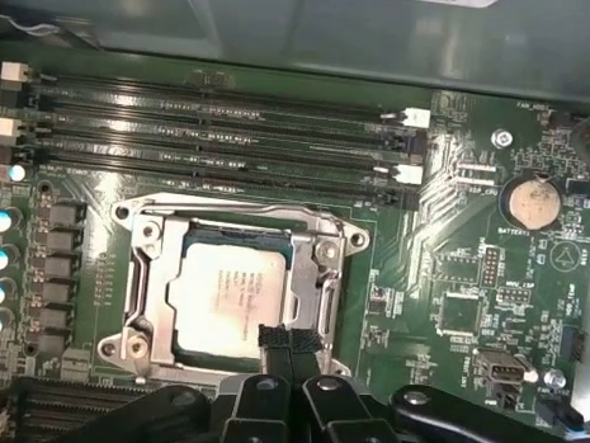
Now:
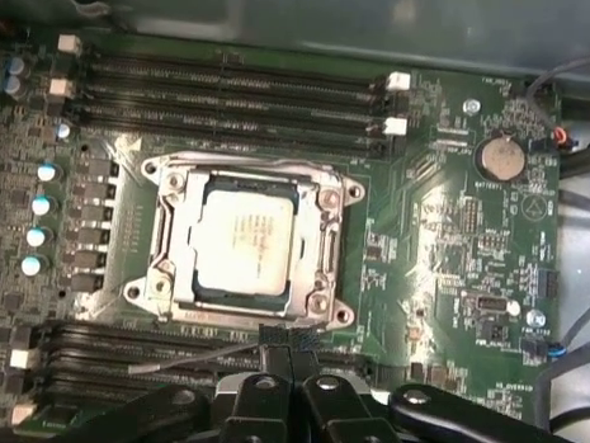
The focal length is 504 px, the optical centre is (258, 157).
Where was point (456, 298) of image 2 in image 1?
[466, 357]
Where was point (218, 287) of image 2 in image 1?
[201, 350]
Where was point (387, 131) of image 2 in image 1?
[399, 178]
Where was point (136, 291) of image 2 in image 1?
[111, 348]
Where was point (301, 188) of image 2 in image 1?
[295, 240]
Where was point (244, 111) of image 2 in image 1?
[229, 145]
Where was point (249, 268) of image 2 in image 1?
[234, 330]
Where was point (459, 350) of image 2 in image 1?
hidden
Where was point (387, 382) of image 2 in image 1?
out of view
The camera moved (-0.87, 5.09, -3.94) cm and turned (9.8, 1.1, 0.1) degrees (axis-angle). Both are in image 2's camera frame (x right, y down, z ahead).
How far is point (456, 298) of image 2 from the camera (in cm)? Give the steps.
Same point in image 1: (466, 357)
Lens distortion: small
With the camera's turn undone = (466, 357) rotated by (-9.8, -1.1, -0.1) degrees = (473, 463)
Shift in y = 463 − 298 = 165 px
Pixels from centre = 463 − 157 = 306 px
Depth = (focal length × move down − pixels from centre × move ahead) / shift = (504 × 5.09 − 306 × (-3.94)) / 165 = (2565.36 − (-1205.64)) / 165 = 3771 / 165 = 22.9 cm
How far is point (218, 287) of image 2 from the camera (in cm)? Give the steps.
Same point in image 1: (201, 350)
Lens distortion: small
With the camera's turn undone = (201, 350) rotated by (-9.8, -1.1, -0.1) degrees = (186, 458)
Shift in y = 458 − 287 = 171 px
Pixels from centre = 458 − 157 = 301 px
Depth = (focal length × move down − pixels from centre × move ahead) / shift = (504 × 5.09 − 301 × (-3.94)) / 171 = (2565.36 − (-1185.94)) / 171 = 3751.3 / 171 = 21.9 cm
